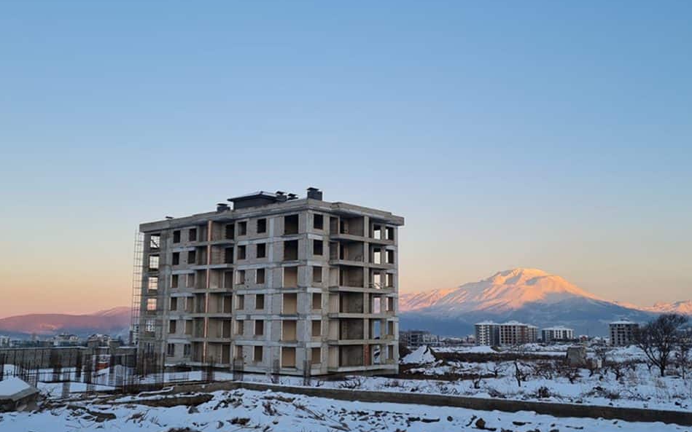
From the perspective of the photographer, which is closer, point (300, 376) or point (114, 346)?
point (300, 376)

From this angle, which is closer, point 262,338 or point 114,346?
point 262,338

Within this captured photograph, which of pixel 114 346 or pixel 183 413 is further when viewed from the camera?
pixel 114 346

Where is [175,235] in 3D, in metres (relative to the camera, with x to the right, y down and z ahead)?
(-15.77, 1.83, 59.64)

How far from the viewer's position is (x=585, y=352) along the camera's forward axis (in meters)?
66.1

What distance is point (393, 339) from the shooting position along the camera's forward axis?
169 feet

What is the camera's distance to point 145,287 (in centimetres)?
6278

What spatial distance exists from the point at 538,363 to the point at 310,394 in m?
34.5

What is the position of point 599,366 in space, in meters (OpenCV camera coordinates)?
(19.16, 11.35, 48.10)

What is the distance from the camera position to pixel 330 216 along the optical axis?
49125 mm

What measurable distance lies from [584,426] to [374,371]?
110ft

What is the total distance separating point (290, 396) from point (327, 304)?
72.6ft

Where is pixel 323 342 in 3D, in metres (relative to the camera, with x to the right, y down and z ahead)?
(-1.65, 9.19, 46.75)

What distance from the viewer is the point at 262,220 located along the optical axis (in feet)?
168

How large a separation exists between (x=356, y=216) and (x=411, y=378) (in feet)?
43.5

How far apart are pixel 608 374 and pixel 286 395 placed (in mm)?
20972

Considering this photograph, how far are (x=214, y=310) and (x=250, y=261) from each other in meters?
6.58

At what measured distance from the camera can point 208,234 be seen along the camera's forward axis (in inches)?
2172

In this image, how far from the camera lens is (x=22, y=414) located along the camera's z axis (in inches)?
706

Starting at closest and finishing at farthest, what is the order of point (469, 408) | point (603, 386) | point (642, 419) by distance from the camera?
point (642, 419)
point (469, 408)
point (603, 386)

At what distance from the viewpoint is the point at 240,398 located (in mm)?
23169

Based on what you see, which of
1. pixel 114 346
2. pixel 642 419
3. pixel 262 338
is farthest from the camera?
pixel 114 346

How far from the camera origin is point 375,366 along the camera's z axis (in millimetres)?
50254
